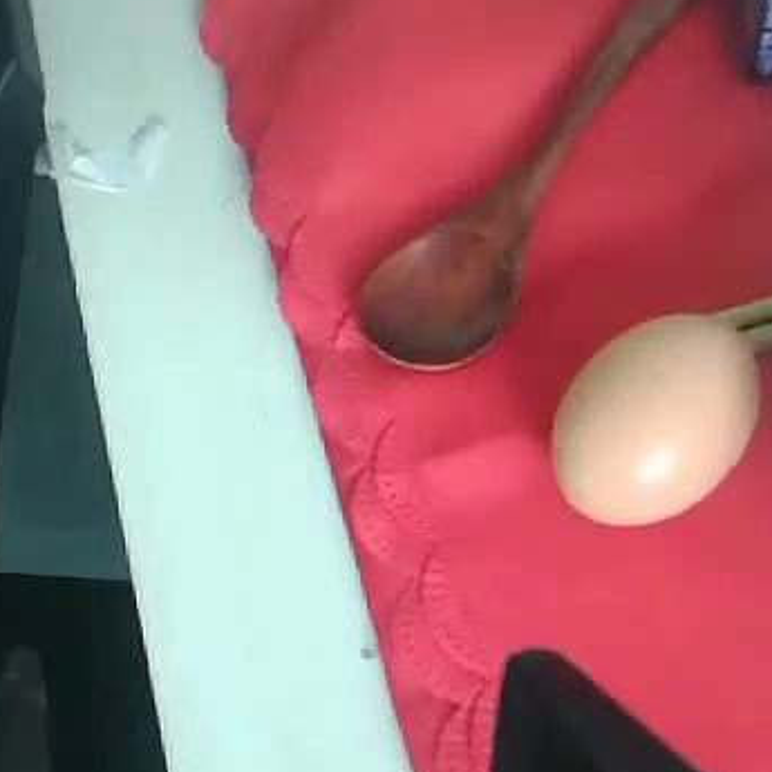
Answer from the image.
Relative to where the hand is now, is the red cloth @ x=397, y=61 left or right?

right

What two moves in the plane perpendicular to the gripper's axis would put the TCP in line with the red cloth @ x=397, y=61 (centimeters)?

right by 4.3 cm, then up by 5.8 cm

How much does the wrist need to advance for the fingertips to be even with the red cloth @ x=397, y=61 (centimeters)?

26.9 cm

